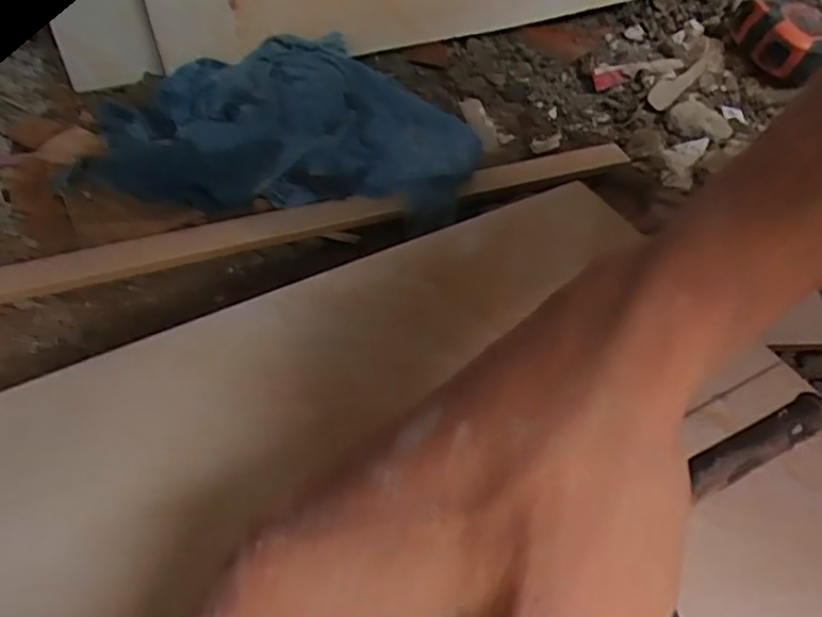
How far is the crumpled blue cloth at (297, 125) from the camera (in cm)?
43.7
